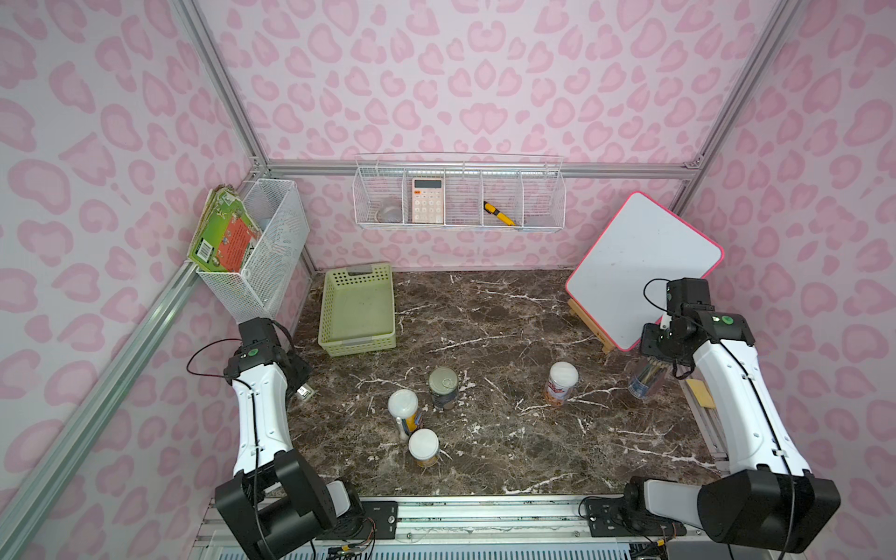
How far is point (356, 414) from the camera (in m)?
0.907
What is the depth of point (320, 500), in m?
0.429
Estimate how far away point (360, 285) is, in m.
1.177
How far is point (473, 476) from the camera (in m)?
0.809
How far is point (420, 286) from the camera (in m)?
1.193
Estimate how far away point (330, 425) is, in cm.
89.0
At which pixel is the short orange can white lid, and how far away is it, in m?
(423, 443), 0.787 m
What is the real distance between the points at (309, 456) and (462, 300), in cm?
61.1
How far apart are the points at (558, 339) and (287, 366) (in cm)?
74.0
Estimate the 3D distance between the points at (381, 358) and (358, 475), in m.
0.313
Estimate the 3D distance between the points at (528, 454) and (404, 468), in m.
0.298
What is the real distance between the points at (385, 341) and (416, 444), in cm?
31.2
